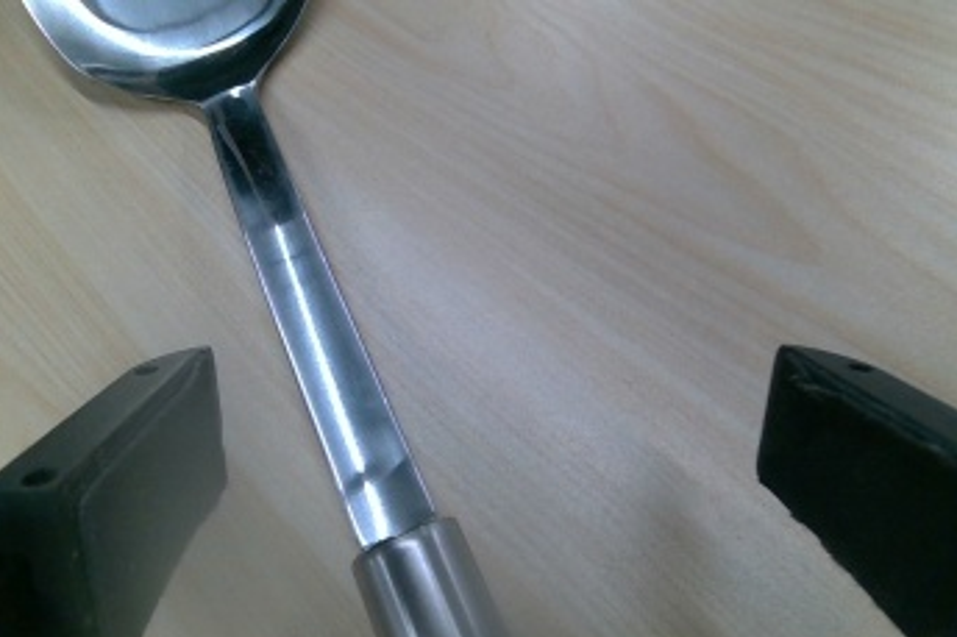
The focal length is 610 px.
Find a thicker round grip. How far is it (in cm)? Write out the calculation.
Pixel: (432, 596)
Endpoints: (377, 635), (484, 589)
Size in the image = √((484 − 377)² + (635 − 589)²) = 116 px
Physical size ≈ 2.3 cm
Depth = focal length × physical size ÷ size in the image = 610 × 2.3 ÷ 116 = 12.1 cm
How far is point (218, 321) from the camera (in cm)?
15.6
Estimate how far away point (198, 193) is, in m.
0.175
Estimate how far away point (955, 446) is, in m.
0.063
